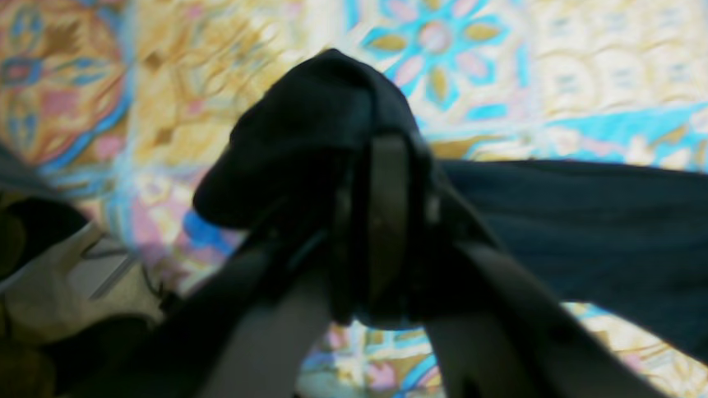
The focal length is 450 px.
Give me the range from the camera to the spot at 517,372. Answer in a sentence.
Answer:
I'd say 0.060 m.
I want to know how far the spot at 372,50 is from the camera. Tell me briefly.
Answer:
Close to 0.204 m.
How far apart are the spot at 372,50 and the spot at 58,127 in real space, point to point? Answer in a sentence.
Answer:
It comes to 0.138 m.
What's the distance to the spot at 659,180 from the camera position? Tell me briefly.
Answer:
Somewhere near 0.195 m.
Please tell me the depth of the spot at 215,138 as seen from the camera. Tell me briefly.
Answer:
Maybe 0.195 m.
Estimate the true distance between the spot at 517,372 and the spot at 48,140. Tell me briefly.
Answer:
roughly 0.207 m
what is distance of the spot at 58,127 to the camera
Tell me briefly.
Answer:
About 0.195 m.
